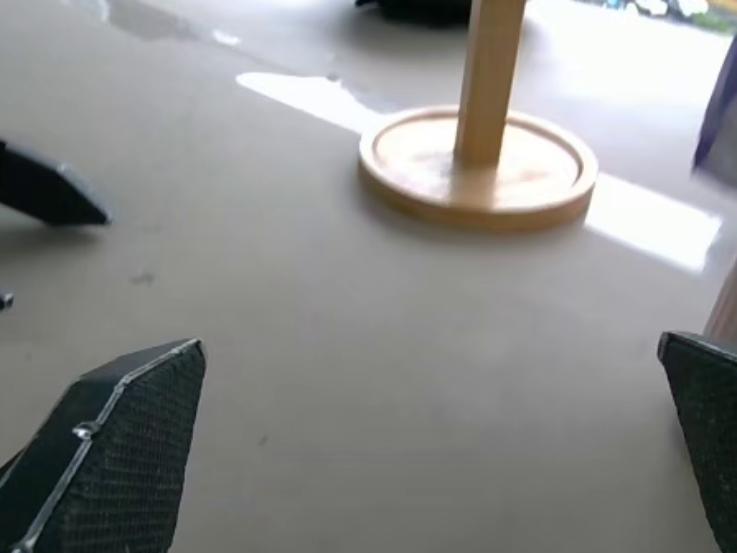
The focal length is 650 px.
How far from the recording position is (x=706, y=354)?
89 mm

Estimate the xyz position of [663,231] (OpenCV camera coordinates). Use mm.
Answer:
(142, -21, 312)

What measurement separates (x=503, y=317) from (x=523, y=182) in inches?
3.83

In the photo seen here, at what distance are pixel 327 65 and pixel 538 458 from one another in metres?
0.362

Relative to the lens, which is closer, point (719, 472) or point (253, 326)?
point (719, 472)

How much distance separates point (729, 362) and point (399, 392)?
146mm

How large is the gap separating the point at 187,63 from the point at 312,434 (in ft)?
1.183

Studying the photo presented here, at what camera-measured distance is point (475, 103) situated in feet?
1.054

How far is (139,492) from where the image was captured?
7.6cm

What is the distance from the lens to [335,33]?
54.2cm

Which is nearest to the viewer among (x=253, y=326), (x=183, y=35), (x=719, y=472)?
(x=719, y=472)

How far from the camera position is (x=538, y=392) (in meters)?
0.224

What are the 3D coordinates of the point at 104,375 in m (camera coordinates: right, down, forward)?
(-0.032, 0.012, 0.079)

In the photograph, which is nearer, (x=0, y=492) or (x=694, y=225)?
(x=0, y=492)

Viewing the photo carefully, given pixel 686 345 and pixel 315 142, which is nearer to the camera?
pixel 686 345

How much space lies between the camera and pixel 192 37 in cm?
52.7

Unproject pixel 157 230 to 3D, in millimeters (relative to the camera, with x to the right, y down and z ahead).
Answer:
(-96, -21, 296)

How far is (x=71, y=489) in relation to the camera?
0.062 metres

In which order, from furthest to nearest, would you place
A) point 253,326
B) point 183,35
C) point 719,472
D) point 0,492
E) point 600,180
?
point 183,35 → point 600,180 → point 253,326 → point 719,472 → point 0,492

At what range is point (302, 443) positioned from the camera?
203 mm

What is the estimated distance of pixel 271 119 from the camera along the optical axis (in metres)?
0.403

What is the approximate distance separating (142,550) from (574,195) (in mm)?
282

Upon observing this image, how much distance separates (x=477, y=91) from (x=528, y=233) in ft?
0.241
